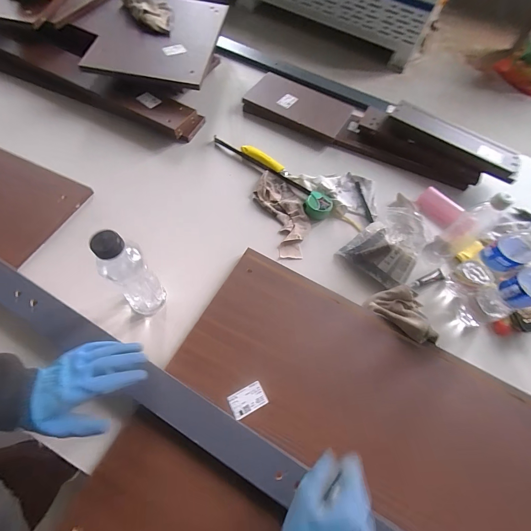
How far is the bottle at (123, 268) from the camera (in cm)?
48.4
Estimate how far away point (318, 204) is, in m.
0.69
